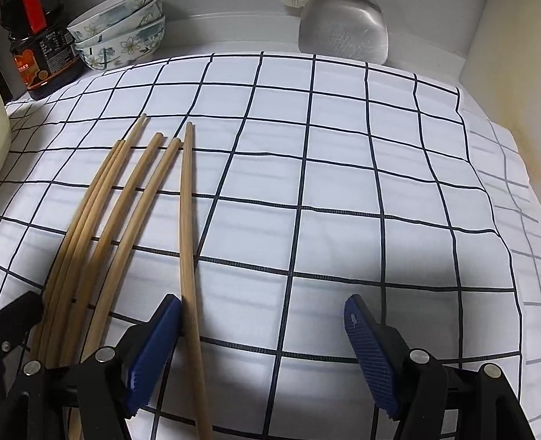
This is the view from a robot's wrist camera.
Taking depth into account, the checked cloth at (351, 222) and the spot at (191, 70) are 195 millimetres apart.
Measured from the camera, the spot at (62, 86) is 271 millimetres away.
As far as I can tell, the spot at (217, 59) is 220 millimetres from the camera.
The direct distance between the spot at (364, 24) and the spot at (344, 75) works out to 72 millimetres.
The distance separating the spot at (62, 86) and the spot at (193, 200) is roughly 330 millimetres.
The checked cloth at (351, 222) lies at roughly 145 millimetres from the camera.
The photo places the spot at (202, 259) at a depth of 133 millimetres.
